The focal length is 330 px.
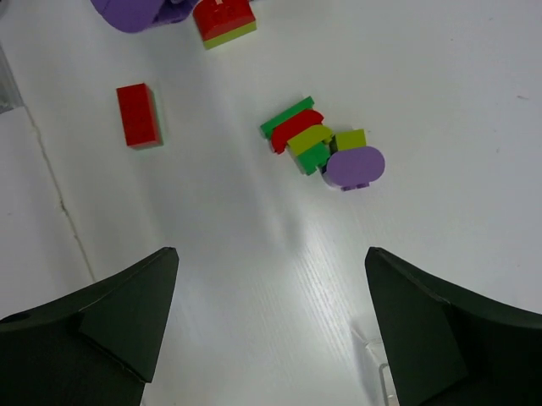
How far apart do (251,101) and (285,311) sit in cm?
24.4

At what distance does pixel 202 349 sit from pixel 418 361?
32.7 cm

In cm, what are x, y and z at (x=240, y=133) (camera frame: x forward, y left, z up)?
(38.3, 4.2, 8.5)

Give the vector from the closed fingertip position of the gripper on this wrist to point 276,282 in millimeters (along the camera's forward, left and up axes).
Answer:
(231, -2, -65)

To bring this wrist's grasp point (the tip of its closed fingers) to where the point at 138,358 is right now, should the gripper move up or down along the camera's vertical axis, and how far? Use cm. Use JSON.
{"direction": "down", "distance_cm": 2.7}

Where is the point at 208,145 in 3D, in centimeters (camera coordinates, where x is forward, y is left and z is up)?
(38.1, 7.8, 7.1)

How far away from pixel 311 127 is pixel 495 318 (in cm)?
30.3

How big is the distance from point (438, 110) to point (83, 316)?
0.41 m

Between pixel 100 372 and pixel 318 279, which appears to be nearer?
pixel 100 372

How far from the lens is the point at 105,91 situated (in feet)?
1.25

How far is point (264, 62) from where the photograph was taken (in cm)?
38.5

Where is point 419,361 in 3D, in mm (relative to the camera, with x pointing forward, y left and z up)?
(97, -42, -45)

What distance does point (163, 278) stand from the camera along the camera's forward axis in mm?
129

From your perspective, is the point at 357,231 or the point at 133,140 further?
the point at 357,231

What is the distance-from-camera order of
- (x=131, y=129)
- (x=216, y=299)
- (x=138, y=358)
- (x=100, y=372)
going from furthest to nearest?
1. (x=216, y=299)
2. (x=131, y=129)
3. (x=138, y=358)
4. (x=100, y=372)

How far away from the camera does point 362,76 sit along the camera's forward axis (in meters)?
0.39

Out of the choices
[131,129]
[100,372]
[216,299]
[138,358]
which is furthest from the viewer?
[216,299]

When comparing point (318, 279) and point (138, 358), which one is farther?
point (318, 279)

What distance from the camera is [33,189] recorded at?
1.220ft

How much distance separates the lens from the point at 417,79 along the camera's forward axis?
1.276ft

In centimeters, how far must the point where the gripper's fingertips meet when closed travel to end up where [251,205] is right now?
23.5

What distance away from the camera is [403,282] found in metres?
0.11

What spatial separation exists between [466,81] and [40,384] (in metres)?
0.46

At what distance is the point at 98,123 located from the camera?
1.243 feet

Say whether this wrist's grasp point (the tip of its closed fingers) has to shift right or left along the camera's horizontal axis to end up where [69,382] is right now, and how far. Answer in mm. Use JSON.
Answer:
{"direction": "left", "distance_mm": 42}

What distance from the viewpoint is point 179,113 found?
1.251ft

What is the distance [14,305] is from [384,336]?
0.42m
